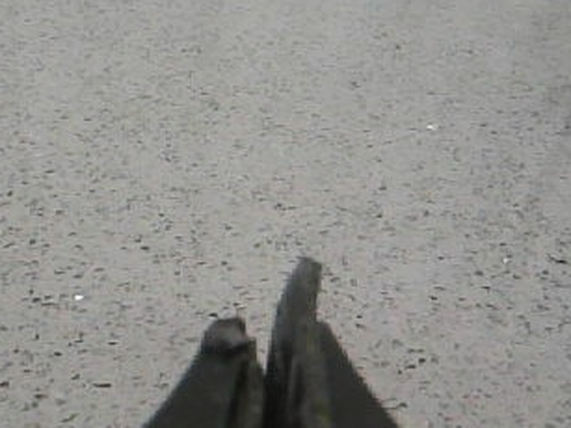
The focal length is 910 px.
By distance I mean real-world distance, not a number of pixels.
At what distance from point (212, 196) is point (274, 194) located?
21 millimetres

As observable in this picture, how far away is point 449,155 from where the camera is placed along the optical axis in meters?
0.349

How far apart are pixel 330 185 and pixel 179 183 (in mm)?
52

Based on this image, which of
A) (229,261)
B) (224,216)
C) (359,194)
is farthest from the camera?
(359,194)

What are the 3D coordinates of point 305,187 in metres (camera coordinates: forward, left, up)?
(0.315, -0.007, 0.009)

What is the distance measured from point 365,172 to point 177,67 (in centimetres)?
11.7

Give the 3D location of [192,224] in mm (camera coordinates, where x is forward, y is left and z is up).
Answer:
(287, 29, -3)

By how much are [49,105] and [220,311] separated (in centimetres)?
14.7

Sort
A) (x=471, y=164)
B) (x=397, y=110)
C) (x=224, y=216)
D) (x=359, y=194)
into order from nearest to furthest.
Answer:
(x=224, y=216)
(x=359, y=194)
(x=471, y=164)
(x=397, y=110)

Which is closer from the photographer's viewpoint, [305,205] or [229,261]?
[229,261]

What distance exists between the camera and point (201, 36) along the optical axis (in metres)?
0.442

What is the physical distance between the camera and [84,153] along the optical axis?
0.321 meters

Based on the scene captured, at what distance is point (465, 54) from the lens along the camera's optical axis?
454 mm

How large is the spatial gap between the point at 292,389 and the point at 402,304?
161mm

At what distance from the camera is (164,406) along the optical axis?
0.095m

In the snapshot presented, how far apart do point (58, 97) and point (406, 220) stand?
5.97 inches

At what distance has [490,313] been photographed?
0.260 meters

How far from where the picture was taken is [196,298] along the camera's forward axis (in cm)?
25.2

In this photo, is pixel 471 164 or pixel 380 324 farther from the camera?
pixel 471 164

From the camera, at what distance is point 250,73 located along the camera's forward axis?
40.4 centimetres

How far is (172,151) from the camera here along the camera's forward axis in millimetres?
329

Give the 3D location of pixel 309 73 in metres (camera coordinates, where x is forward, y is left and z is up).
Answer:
(0.411, -0.011, 0.064)
